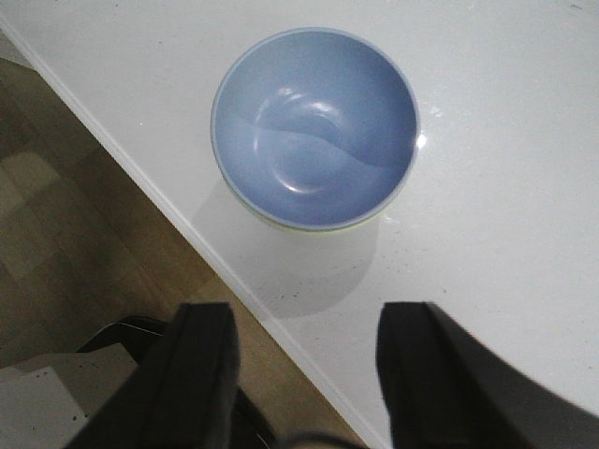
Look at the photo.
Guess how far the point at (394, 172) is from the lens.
about 31.1 cm
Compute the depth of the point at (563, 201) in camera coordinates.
about 35.5 cm
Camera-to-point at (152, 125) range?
about 38.4 cm
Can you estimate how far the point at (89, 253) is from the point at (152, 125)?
about 85.1 cm
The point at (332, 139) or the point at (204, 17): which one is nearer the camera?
the point at (332, 139)
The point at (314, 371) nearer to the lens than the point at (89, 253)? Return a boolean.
true
